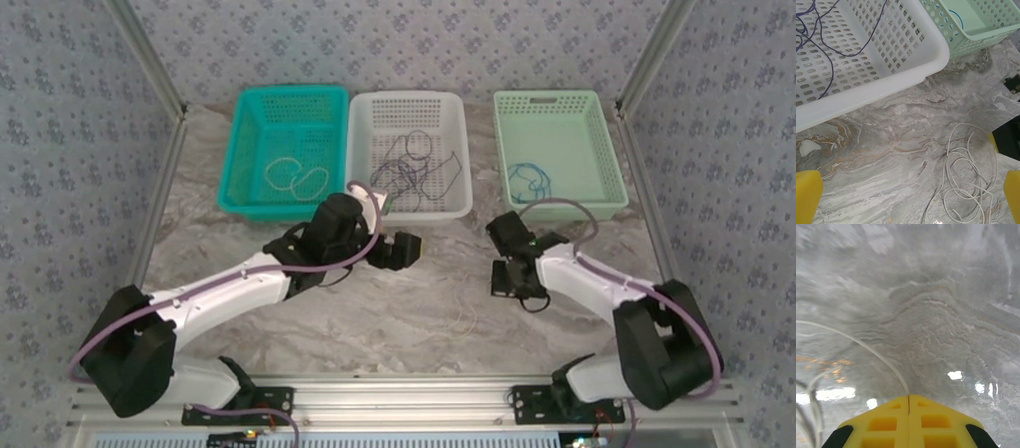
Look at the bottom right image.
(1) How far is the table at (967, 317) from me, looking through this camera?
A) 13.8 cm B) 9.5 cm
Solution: B)
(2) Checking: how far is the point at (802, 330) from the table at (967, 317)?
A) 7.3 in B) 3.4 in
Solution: B)
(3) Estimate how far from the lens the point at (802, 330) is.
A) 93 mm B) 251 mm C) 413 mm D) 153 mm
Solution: A)
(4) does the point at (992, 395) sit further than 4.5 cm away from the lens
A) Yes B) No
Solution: A)
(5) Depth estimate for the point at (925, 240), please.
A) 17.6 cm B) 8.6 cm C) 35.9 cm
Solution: B)
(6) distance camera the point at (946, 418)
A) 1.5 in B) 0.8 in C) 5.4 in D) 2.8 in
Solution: D)
